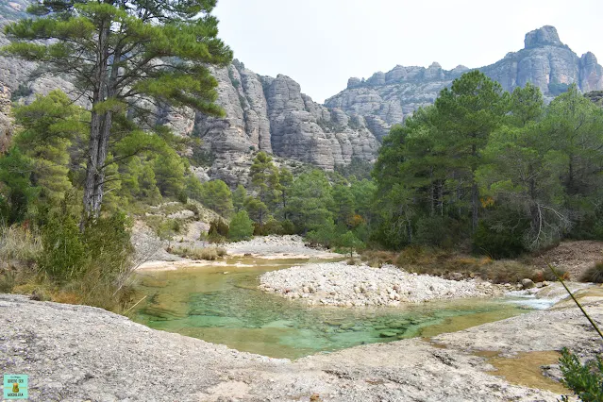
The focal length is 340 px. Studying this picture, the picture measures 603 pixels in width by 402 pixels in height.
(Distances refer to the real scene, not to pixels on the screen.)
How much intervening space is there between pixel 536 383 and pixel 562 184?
56.9 feet

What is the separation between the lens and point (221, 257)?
2411 centimetres

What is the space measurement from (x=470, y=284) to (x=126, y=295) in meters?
11.3

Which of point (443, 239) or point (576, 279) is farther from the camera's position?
point (443, 239)

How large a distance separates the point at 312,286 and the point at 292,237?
27.1 metres

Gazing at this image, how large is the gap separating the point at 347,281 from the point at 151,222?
2458cm

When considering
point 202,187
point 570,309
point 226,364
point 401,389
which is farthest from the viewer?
point 202,187

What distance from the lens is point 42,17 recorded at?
9086 mm

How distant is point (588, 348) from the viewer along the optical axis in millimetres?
4074

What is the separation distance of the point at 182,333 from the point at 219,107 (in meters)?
6.15

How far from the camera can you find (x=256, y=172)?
5147cm

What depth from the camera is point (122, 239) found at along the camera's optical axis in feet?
28.5

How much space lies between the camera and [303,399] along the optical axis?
9.02 ft

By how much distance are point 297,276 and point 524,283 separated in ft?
26.1

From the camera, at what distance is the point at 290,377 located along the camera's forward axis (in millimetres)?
3258

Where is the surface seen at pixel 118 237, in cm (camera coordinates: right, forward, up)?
(-434, 800, -86)

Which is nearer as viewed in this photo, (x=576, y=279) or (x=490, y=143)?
(x=576, y=279)

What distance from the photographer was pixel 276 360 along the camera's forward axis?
4.63m

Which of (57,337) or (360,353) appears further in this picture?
(360,353)

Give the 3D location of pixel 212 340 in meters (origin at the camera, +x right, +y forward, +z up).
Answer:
(-1.61, 6.13, -2.53)

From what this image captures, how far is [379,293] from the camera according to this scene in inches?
412

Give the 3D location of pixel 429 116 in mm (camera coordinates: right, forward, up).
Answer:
(8814, 23141, 5800)

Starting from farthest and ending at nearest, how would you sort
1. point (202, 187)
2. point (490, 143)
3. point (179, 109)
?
point (202, 187)
point (490, 143)
point (179, 109)
